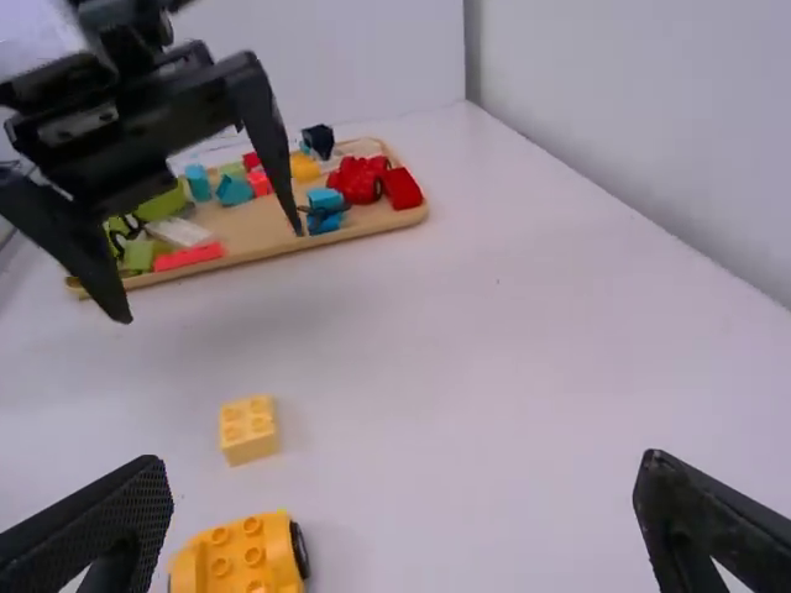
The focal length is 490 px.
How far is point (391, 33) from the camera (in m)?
0.747
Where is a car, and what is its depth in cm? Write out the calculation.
Pixel: (241, 559)
Endpoints: (178, 551), (304, 551)
Size in the image = 304 - 178 = 126 px
True size ~ 5.9 cm
Distance = focal length * true size / size in the image = 490 * 5.9 / 126 = 22.9 cm
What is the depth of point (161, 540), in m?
0.093
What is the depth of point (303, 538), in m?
0.258
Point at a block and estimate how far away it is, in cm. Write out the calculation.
Pixel: (249, 429)
Endpoints: (244, 398), (252, 460)
Size in the image = sqrt((252 - 244)**2 + (460 - 398)**2) = 63 px
True size ~ 4.0 cm
Distance = focal length * true size / size in the image = 490 * 4.0 / 63 = 31.1 cm
